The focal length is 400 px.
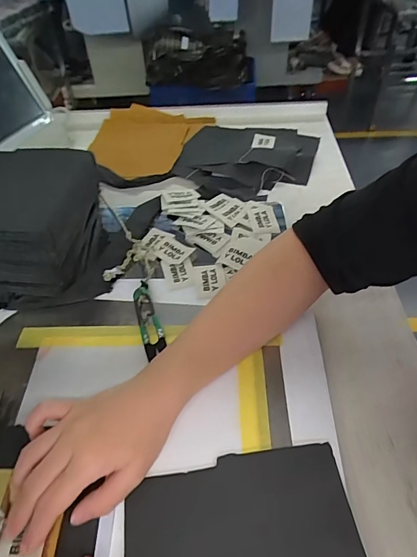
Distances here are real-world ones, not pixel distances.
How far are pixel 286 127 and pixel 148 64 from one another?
1.866 meters

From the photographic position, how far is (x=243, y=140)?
0.695 m

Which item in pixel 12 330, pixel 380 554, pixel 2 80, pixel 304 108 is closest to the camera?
pixel 380 554

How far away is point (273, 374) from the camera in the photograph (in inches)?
14.95

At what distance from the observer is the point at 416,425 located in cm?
36.5

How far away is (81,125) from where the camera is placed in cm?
74.2

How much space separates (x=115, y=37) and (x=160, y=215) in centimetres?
215.9

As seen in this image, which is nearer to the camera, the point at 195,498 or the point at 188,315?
the point at 195,498

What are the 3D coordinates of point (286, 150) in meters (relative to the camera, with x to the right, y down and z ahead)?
(0.128, -0.211, 0.664)

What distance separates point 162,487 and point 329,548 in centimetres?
12.8

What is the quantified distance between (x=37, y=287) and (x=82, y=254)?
0.068 metres

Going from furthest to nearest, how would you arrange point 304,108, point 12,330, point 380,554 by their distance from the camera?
point 304,108 > point 12,330 > point 380,554

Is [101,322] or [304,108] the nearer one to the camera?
[101,322]

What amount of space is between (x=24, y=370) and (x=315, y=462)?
27.7 centimetres

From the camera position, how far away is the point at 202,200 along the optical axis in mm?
563

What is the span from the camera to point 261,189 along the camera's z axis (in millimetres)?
609

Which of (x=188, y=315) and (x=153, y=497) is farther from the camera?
(x=188, y=315)

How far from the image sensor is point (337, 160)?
0.660 m

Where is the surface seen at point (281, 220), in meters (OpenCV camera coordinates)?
(0.103, -0.081, 0.567)

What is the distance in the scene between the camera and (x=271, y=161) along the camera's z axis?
0.638m

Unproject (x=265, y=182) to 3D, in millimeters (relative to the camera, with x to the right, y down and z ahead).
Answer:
(86, -146, 616)

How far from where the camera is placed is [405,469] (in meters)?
0.339

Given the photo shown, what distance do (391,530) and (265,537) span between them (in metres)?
0.099
